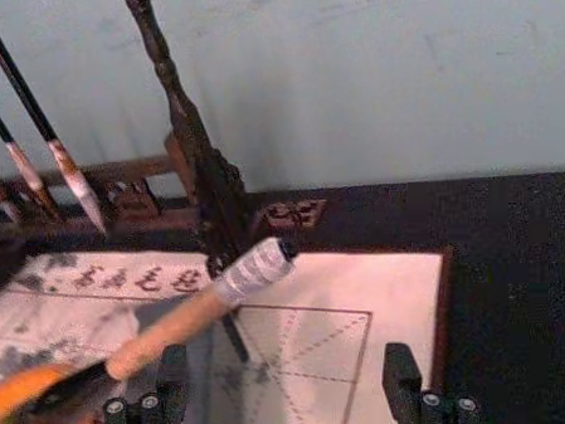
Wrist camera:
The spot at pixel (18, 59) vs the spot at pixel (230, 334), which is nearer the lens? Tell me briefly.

The spot at pixel (230, 334).

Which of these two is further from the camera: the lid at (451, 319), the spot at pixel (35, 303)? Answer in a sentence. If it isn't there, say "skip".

skip

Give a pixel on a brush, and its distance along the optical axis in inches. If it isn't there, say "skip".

(178, 322), 8.4 in

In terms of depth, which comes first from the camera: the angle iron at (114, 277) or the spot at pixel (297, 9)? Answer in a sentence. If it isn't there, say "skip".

skip

